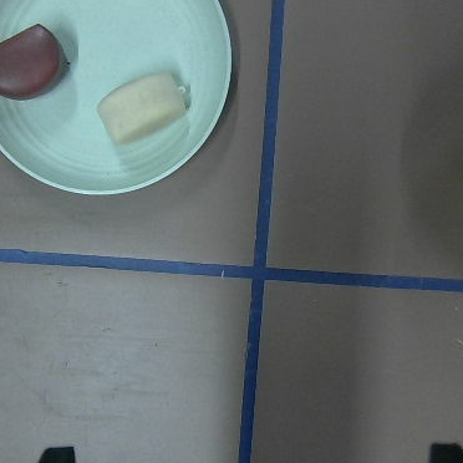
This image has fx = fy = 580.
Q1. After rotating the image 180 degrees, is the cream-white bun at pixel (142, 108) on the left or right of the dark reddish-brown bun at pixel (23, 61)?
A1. left

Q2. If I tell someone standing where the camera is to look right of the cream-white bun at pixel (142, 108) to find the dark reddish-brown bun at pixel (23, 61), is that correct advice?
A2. no

